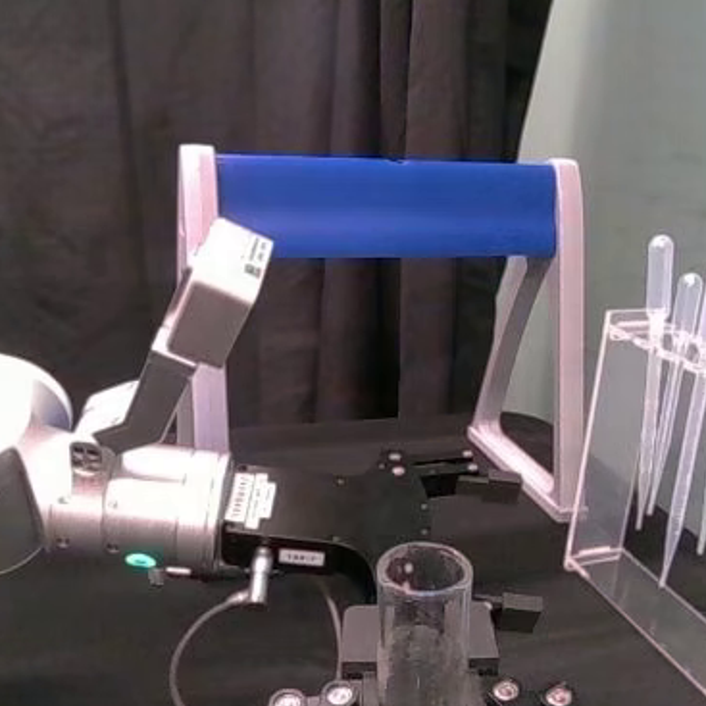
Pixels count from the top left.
the blue padded bar_width (metres) ... 0.068
distance the blue padded bar located at 322,206 to the test tube located at 422,576 (metres) ... 0.402
depth order the blue padded bar vs the test tube located at 422,576 - farther ... blue padded bar
